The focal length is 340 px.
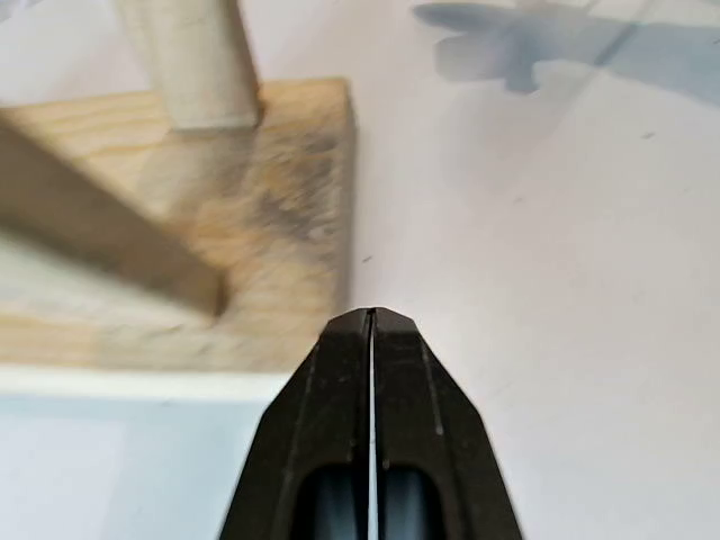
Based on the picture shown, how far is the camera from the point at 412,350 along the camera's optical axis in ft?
0.232

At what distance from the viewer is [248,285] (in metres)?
0.123

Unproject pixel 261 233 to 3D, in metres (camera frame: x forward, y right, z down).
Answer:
(0.133, -0.041, -0.024)

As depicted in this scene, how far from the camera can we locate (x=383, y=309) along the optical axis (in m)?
0.091

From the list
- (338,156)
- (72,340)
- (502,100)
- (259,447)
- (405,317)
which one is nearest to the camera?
(259,447)

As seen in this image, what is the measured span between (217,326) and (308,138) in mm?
93

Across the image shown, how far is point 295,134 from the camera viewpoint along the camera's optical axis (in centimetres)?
15.6

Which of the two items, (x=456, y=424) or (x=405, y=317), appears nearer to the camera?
(x=456, y=424)

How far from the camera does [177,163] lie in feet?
0.507

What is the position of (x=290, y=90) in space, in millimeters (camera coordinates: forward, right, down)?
(169, -38, -101)

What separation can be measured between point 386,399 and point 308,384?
0.049ft

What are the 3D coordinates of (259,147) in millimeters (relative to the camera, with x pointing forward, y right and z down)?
(154, -49, -67)

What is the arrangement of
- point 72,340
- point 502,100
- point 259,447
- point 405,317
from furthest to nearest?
1. point 502,100
2. point 72,340
3. point 405,317
4. point 259,447

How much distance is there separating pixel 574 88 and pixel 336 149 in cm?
14.6

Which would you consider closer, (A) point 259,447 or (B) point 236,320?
(A) point 259,447

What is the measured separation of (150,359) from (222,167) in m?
0.088

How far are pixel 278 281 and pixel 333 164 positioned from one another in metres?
0.059

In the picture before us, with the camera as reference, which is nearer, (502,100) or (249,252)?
(249,252)

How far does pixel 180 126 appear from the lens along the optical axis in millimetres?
161

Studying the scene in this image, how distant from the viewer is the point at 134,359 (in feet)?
0.366

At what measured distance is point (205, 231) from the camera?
13.6 centimetres

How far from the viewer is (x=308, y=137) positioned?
15.5 centimetres
